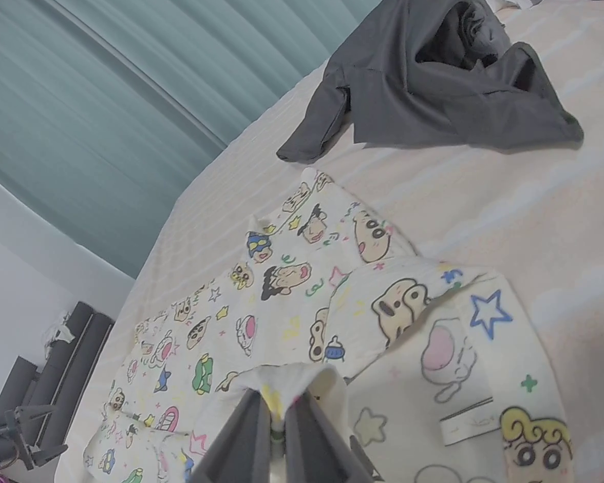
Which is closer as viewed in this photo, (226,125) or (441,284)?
(441,284)

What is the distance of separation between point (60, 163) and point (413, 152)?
2199mm

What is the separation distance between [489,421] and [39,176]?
2.51m

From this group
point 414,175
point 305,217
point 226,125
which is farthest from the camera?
point 226,125

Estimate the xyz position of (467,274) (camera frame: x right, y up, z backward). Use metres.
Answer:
(0.094, -0.018, -0.139)

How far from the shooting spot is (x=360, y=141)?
12.79 inches

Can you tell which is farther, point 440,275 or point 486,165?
point 486,165

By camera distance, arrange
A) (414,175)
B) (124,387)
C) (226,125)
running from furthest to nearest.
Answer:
1. (226,125)
2. (124,387)
3. (414,175)

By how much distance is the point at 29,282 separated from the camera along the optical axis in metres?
1.43

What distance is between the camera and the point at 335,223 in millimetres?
268

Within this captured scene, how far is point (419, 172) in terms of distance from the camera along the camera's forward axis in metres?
0.25

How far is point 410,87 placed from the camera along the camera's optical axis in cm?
23.4

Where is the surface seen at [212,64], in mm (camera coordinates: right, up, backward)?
(-446, 934, -1191)

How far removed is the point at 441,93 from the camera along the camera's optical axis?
0.641 feet

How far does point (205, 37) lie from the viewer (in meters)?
1.09

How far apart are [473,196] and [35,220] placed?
2.75 m

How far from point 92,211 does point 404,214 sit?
2263 mm

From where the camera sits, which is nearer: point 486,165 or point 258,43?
point 486,165

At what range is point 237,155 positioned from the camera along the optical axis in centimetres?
92.8

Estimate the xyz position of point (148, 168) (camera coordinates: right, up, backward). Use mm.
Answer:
(-1009, 495, -1549)

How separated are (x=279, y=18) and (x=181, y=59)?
0.55 meters

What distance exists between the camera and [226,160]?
1052 mm

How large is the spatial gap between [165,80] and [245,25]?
52.2 cm
